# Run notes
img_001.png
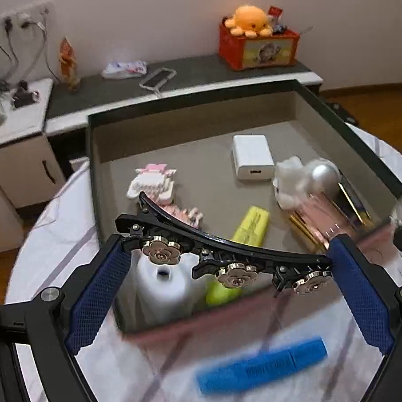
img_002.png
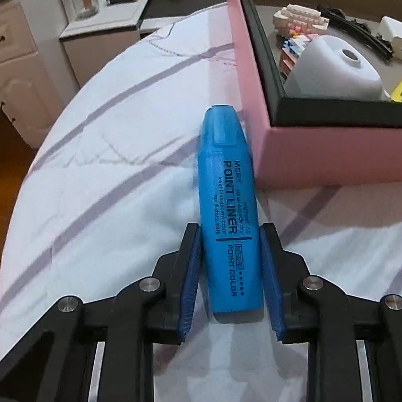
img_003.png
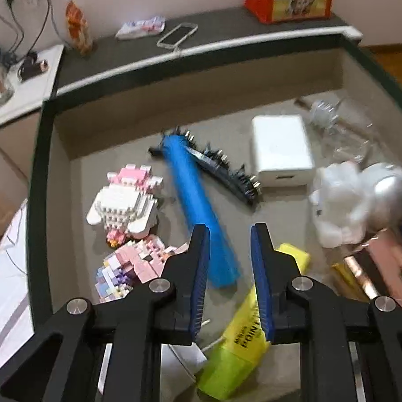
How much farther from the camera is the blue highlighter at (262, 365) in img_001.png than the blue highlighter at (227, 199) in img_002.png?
5.0 centimeters.
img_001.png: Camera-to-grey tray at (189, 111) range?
32.9 centimeters.
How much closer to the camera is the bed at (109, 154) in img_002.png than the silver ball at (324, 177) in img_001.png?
11.7 centimeters.
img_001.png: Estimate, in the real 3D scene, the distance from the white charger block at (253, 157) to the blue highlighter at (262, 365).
20.7 centimeters.
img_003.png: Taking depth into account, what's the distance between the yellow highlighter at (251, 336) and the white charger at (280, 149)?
12.2 centimeters.
